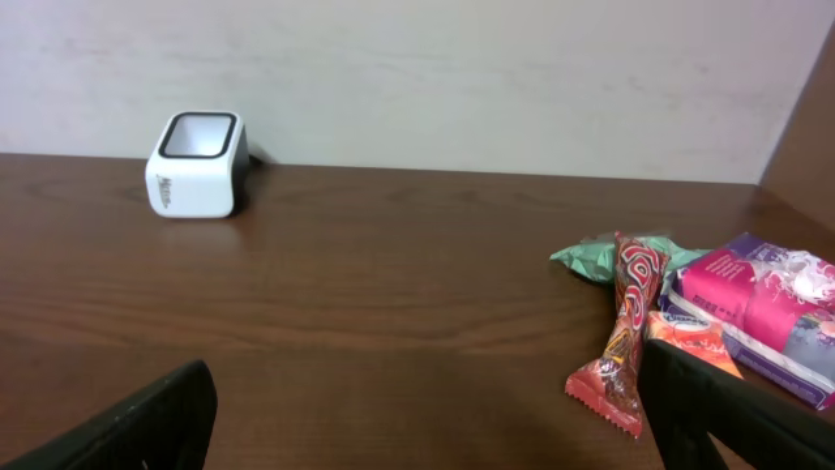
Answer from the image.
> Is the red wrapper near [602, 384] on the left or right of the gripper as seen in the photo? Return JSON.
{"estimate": "right"}
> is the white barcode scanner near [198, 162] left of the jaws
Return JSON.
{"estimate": true}
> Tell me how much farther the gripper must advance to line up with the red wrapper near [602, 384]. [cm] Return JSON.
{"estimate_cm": 14.2}
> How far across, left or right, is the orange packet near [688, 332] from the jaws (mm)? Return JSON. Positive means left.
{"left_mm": -204}
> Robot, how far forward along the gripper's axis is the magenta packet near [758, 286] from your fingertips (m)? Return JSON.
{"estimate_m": 0.206}
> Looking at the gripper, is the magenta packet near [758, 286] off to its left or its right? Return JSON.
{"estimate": "right"}
